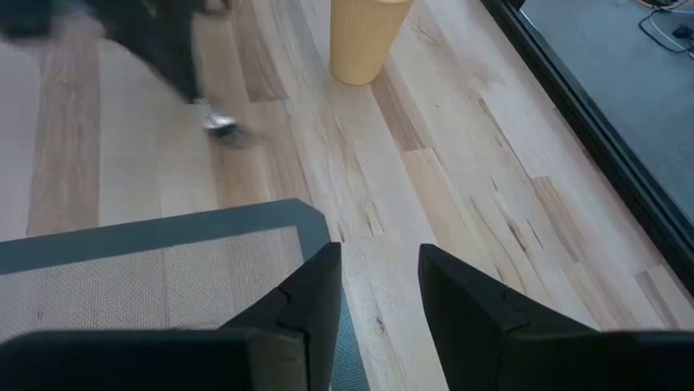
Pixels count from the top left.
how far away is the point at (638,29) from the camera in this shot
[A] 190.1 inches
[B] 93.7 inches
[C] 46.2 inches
[B]

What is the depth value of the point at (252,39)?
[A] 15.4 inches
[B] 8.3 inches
[A]

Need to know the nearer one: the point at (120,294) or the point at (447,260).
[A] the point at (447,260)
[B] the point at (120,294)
[A]

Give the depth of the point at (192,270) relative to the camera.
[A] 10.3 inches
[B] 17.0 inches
[A]

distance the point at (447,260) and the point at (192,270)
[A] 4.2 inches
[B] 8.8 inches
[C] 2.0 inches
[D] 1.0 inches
[B]

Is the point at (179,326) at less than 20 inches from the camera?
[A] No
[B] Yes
[B]

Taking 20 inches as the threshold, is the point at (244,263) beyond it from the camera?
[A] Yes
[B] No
[B]

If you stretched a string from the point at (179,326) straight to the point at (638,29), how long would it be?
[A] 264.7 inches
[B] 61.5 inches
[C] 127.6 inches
[C]

